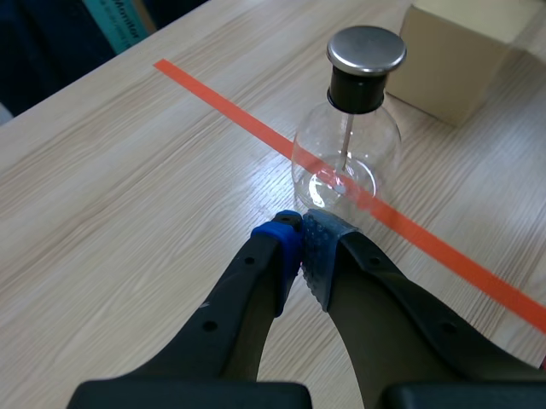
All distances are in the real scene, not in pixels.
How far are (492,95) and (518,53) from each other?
0.152 ft

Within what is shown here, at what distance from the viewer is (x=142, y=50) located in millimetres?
474

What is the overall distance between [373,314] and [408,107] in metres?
0.36

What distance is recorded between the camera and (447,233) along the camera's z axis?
306 mm

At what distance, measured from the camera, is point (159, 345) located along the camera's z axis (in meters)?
0.28

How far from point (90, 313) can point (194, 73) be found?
1.029 ft

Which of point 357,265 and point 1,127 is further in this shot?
point 1,127

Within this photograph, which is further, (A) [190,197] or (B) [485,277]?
(A) [190,197]

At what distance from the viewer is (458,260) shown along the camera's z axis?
0.959 ft

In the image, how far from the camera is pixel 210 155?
370mm

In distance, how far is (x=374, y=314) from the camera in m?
0.07

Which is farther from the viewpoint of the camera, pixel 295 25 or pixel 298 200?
pixel 295 25

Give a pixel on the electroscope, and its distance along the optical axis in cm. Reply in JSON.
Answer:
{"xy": [348, 135], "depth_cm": 24.4}

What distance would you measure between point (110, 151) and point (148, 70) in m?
0.14

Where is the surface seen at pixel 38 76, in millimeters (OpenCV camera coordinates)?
(-343, -196, 480)

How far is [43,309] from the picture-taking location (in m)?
0.30

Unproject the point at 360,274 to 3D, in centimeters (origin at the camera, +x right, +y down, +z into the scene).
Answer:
(2.0, 1.5, 8.0)

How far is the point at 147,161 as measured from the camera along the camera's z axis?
0.37 m
